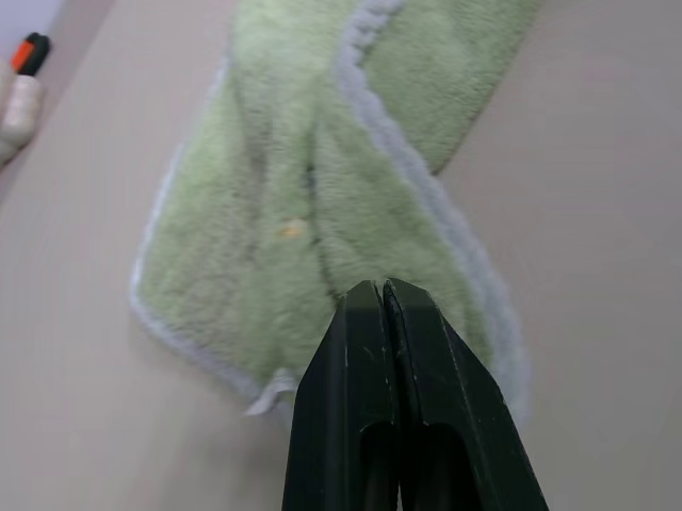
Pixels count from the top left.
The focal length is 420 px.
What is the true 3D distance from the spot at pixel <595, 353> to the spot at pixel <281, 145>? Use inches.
3.8 in.
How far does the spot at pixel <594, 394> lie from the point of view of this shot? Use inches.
3.5 in.
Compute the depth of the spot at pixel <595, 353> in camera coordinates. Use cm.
9.1 cm.
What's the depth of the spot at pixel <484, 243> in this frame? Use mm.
108 mm.
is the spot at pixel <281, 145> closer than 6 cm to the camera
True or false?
False.
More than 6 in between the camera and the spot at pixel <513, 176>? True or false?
False.
